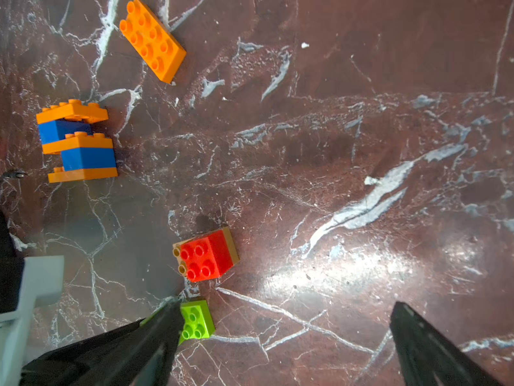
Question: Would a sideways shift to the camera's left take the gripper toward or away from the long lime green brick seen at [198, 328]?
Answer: Toward

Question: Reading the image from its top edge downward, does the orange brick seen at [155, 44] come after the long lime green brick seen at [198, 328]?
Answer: No

